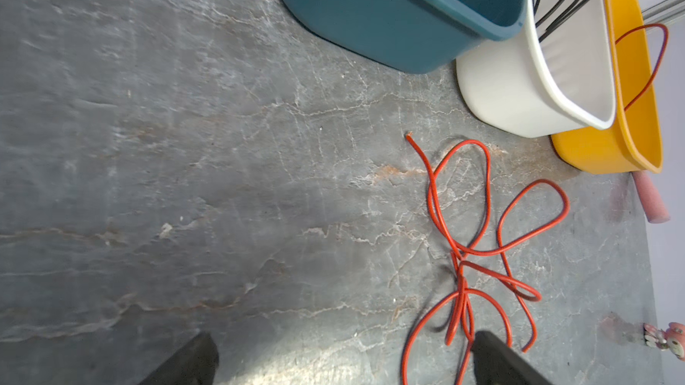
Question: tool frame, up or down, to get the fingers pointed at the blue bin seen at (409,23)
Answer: up

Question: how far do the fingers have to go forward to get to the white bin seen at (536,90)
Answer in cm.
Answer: 12.9 cm

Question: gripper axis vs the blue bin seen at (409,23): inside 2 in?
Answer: nope

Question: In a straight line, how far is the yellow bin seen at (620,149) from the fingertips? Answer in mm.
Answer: 353 mm

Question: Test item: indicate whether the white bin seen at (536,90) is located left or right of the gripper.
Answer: right

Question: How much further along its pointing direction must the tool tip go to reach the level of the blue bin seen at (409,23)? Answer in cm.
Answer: 9.8 cm

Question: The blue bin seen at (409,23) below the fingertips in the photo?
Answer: nope

